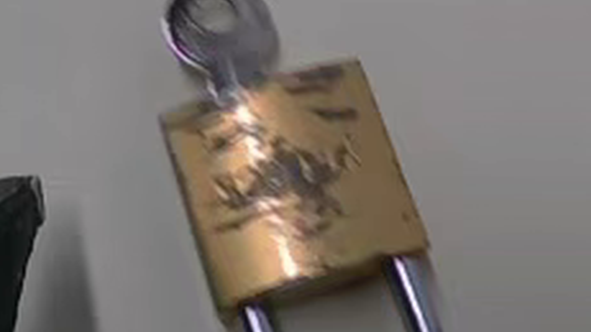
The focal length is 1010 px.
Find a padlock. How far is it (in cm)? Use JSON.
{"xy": [295, 195], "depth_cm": 10.4}
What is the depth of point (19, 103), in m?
0.119
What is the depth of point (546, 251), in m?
0.112
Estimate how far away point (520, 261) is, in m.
0.112
